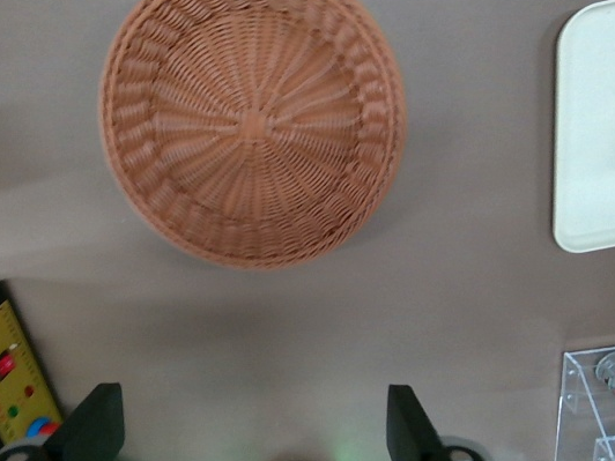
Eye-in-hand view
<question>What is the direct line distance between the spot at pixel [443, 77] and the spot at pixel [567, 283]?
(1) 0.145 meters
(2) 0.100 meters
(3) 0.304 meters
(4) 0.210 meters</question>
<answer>3</answer>
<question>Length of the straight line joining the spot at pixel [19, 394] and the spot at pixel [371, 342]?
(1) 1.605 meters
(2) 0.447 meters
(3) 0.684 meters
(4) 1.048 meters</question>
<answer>2</answer>
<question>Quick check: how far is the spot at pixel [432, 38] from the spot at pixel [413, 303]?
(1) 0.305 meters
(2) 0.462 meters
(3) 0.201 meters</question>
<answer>1</answer>
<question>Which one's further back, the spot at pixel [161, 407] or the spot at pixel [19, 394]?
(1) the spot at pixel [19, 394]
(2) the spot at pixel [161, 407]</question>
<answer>2</answer>
